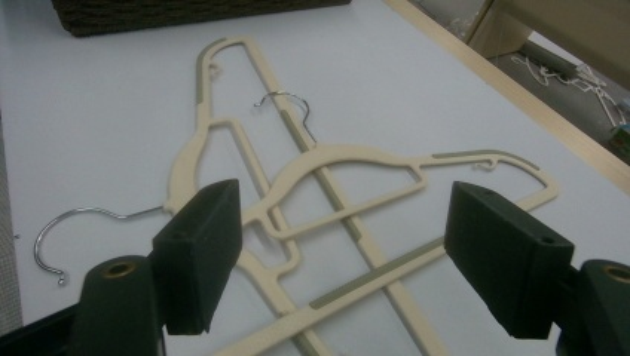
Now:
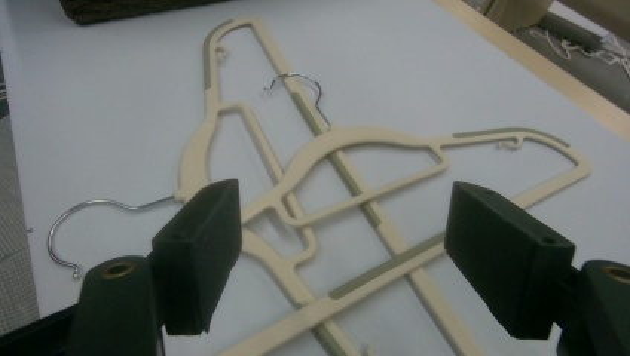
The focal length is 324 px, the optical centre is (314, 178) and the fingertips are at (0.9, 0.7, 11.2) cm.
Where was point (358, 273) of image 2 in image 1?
[338, 285]
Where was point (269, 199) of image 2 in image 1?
[255, 211]
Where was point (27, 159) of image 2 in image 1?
[16, 166]
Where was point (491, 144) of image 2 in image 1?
[467, 165]
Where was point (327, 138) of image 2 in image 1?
[313, 155]
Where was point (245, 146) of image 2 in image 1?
[234, 160]
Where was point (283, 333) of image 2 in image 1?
[264, 340]
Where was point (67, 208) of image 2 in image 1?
[56, 215]
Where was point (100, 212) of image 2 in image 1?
[88, 220]
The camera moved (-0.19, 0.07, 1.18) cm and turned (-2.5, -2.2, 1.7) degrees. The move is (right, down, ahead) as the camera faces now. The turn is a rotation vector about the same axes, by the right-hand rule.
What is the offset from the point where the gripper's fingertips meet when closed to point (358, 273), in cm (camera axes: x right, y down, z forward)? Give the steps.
Same point in image 1: (338, 285)
Lens distortion: small
Without the rotation = (338, 285) rotated by (2.5, 2.2, -1.7) degrees = (353, 269)
Shift in x = 353 − 358 = -5 px, too small to triangulate
Estimated depth ≈ 21.1 cm
Right of the camera = (x − centre x) × depth ÷ focal length = (358 − 314) × 21.1 ÷ 324 = 2.9 cm
Down from the camera = (y − centre y) × depth ÷ focal length = (273 − 178) × 21.1 ÷ 324 = 6.2 cm
Offset = (right, down, depth) − fingertips = (2.9, 6.2, 21.1) − (0.9, 0.7, 11.2) = (2.0, 5.5, 9.9) cm
Between the fingers? no
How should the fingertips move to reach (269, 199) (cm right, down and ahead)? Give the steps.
Same point in image 1: (255, 211)
Lens distortion: small
Without the rotation = (255, 211) rotated by (2.5, 2.2, -1.7) degrees = (269, 198)
Shift in y = 198 − 199 = -1 px, too small to triangulate
Estimated depth ≈ 22.9 cm
Right of the camera = (x − centre x) × depth ÷ focal length = (269 − 314) × 22.9 ÷ 324 = -3.2 cm
Down from the camera = (y − centre y) × depth ÷ focal length = (199 − 178) × 22.9 ÷ 324 = 1.5 cm
Offset = (right, down, depth) − fingertips = (-3.2, 1.5, 22.9) − (0.9, 0.7, 11.2) = (-4.1, 0.8, 11.7) cm
Between the fingers? no
